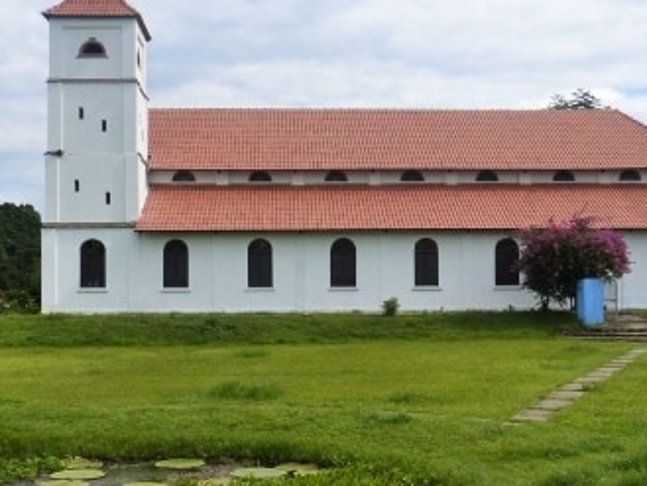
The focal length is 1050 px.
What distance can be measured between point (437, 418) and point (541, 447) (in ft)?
7.23

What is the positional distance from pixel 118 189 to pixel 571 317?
50.1 ft

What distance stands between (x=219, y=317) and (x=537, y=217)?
11210 mm

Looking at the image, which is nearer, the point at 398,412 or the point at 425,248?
the point at 398,412

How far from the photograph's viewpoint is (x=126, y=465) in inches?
452

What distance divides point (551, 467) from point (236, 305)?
2576cm

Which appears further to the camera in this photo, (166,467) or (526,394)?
(526,394)

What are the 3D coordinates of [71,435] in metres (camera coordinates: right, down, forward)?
(-2.93, 2.24, 12.19)

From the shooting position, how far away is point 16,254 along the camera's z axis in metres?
72.8

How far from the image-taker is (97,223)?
3470cm

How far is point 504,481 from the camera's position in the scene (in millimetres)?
9525

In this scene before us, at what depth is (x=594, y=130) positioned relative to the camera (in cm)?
3951

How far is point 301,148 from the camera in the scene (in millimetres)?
37800

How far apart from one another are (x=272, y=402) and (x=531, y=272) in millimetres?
19204

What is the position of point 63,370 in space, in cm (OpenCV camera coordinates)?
(-526, 259, 2122)

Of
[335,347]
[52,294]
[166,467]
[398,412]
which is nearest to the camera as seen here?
[166,467]

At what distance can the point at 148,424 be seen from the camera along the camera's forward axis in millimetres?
12698

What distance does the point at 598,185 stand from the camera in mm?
37403

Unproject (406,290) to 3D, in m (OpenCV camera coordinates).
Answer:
(2.79, 1.59, 35.35)

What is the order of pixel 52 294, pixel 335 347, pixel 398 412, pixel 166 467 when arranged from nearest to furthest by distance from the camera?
pixel 166 467 → pixel 398 412 → pixel 335 347 → pixel 52 294

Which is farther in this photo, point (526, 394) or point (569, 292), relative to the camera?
point (569, 292)

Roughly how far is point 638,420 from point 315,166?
25.0 m

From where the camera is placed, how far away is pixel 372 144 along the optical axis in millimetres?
38126
